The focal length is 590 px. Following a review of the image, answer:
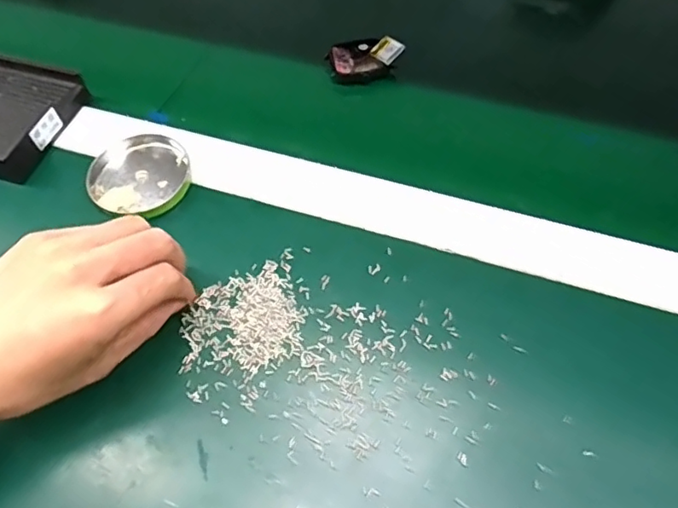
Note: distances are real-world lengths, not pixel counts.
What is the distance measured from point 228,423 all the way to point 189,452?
0.02 meters

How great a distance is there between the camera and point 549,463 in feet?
0.94

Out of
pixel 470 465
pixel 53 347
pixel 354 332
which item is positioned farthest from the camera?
pixel 354 332

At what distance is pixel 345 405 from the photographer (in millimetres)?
308

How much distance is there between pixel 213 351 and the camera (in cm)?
32.8

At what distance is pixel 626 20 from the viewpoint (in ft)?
3.28

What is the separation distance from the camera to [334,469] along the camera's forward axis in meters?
0.29

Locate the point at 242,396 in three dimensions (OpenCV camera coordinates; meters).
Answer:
(-0.051, 0.076, 0.313)

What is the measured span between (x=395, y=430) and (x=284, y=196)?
16.6 centimetres

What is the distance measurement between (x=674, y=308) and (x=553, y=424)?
0.10 metres

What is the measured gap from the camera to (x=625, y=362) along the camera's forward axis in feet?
1.02

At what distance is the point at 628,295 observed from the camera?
1.073 feet

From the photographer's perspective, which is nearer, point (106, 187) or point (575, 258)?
point (575, 258)

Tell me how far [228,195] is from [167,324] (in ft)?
0.32

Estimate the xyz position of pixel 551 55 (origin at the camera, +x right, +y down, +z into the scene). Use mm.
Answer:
(383, -358, 1056)

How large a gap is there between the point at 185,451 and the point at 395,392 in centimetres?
11.2

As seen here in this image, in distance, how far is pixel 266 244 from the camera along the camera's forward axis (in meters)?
0.36

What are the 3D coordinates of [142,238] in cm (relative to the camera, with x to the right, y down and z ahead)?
(-9.9, -0.8, 29.7)

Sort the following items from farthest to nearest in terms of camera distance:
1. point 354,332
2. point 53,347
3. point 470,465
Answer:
point 354,332 > point 470,465 > point 53,347

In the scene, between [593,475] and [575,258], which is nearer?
[593,475]

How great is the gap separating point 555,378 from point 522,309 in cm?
4.2

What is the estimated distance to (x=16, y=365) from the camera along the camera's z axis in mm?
263

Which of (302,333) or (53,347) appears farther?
(302,333)
